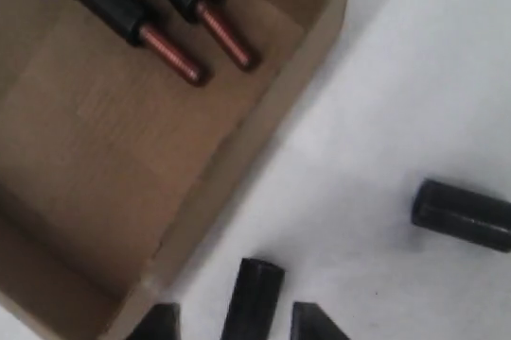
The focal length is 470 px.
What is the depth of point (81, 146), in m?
0.199
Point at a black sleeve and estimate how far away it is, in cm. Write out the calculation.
Position in the image: (253, 306)
Endpoints: (230, 301), (274, 313)
Span in the image = sqrt((274 - 230)^2 + (313 - 301)^2) = 46 px
True span ≈ 1.7 cm
Depth = focal length * true span / span in the image = 470 * 1.7 / 46 = 17.4 cm
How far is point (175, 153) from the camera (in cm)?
19.2
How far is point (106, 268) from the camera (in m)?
0.196
